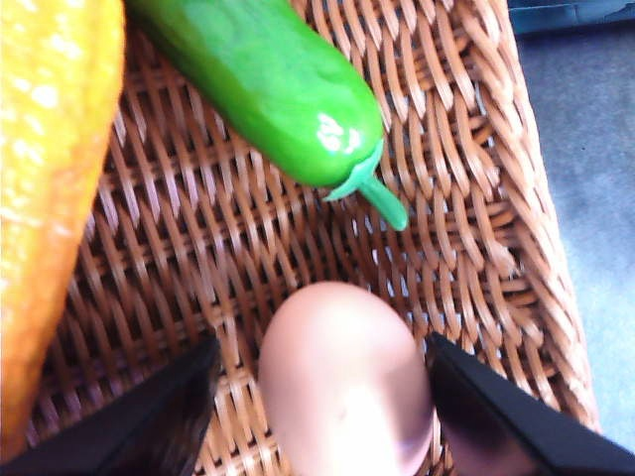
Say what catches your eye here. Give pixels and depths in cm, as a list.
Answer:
- woven basket (476, 198): 11.9 cm
- yellow-orange corn-like vegetable (39, 198): 7.8 cm
- pinkish-brown egg (342, 382): 10.1 cm
- green vegetable (267, 89): 10.3 cm

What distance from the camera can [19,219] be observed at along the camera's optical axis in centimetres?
7.5

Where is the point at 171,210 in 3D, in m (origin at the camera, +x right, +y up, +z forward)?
(-0.044, 0.007, 0.126)

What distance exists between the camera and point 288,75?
0.103 m

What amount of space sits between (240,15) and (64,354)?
9.5cm

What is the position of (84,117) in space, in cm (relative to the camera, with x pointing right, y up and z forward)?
(-4.5, 2.2, 8.3)

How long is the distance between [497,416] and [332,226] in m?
0.079

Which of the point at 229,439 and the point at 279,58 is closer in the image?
the point at 279,58

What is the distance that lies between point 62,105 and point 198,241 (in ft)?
0.184

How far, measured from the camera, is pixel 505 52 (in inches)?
4.28

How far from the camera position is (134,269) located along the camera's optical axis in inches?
4.85

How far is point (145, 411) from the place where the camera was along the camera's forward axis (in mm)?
84

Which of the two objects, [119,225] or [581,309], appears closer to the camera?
[119,225]

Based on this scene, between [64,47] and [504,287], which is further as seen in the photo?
[504,287]

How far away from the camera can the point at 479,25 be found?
10.7cm

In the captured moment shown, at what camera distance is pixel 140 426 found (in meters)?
0.079

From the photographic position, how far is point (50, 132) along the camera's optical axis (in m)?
0.077

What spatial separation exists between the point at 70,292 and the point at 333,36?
100mm
